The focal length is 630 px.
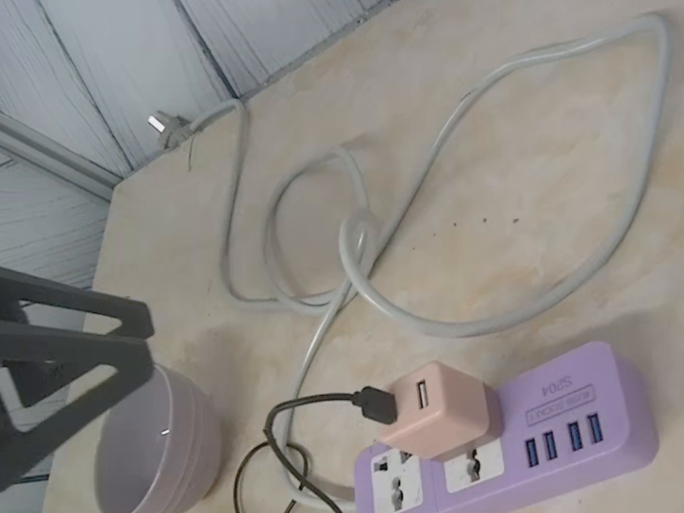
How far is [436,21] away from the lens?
485 millimetres

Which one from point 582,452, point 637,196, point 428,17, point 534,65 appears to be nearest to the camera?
point 582,452

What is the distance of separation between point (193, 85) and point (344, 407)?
0.412 metres

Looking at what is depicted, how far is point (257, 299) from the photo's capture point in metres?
0.525

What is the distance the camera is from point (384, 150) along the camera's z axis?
1.565 feet

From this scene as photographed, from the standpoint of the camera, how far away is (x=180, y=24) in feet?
2.145

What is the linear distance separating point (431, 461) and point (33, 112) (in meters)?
0.657

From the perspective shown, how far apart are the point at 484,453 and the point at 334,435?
5.80 inches

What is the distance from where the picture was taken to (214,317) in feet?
1.881

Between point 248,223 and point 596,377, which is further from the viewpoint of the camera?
point 248,223

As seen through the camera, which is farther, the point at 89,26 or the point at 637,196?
the point at 89,26

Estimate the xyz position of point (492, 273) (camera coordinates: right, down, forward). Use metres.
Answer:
(0.086, 0.011, 0.359)

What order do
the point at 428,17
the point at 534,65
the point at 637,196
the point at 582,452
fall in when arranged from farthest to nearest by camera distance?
1. the point at 428,17
2. the point at 534,65
3. the point at 637,196
4. the point at 582,452

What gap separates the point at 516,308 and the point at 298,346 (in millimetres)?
188

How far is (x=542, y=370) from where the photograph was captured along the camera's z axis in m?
0.275

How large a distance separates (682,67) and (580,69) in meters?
0.061

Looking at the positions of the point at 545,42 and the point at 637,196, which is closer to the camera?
the point at 637,196

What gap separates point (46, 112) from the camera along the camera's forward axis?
0.788 meters

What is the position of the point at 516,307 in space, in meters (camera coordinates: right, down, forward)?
(0.095, 0.026, 0.333)

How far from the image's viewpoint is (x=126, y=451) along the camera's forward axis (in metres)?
0.496

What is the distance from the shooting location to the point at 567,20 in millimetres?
390

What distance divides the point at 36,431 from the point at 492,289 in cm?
23.0

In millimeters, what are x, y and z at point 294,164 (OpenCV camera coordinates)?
(-34, -65, 561)
